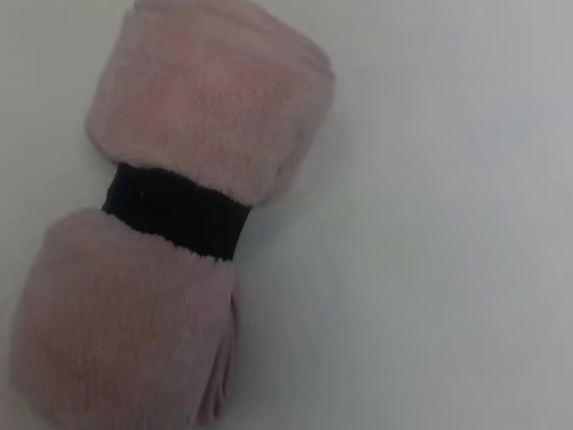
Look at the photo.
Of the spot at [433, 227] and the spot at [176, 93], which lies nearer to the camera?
The spot at [176, 93].

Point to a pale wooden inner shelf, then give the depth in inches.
No pale wooden inner shelf in view.

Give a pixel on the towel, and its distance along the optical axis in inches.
[177, 219], 11.9 inches

